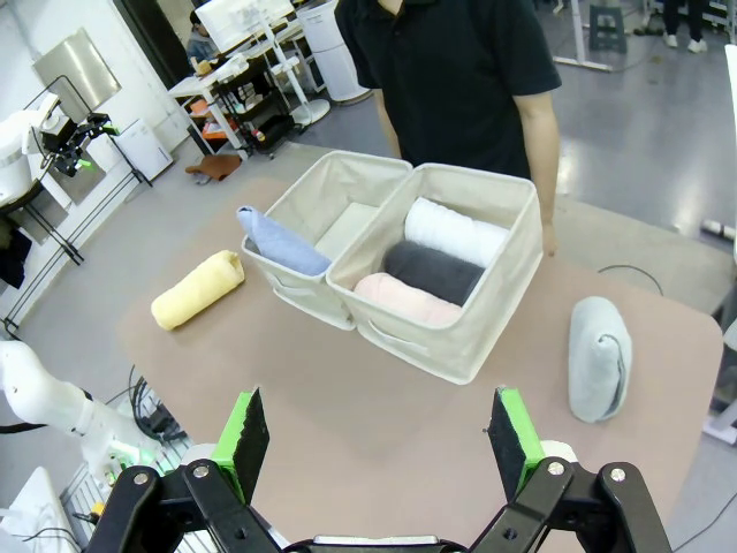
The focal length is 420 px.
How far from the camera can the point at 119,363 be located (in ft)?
7.330

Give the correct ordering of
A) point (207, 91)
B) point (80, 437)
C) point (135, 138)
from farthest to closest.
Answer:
point (135, 138), point (207, 91), point (80, 437)

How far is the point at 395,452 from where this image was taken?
21.62 inches

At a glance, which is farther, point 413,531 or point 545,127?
point 545,127

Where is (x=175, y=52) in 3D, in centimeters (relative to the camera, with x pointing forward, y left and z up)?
(349.7, 196.7, 239.1)

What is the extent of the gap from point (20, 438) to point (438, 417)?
329.1 centimetres

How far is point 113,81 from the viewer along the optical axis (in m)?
3.219

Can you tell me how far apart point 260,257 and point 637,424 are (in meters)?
0.621

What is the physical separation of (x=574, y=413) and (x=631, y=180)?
1836 mm

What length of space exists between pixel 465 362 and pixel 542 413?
12.8cm

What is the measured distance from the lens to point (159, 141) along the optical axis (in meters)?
3.822

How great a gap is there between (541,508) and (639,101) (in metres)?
2.956

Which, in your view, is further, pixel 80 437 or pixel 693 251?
pixel 693 251

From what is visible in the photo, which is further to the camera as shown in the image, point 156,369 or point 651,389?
point 156,369

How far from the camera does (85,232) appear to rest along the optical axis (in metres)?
3.515

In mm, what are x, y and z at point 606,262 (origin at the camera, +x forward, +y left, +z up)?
(1610, -1027, 107)

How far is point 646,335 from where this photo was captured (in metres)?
0.514

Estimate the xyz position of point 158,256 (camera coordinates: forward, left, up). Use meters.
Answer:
(2.774, 1.520, 0.221)

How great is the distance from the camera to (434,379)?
59.6 cm

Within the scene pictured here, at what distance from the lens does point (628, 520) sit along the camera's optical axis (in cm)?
6.9

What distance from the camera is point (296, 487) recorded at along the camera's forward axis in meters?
0.561

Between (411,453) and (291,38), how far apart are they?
3.345 metres

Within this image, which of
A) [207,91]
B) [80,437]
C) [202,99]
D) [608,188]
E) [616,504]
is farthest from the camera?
[202,99]
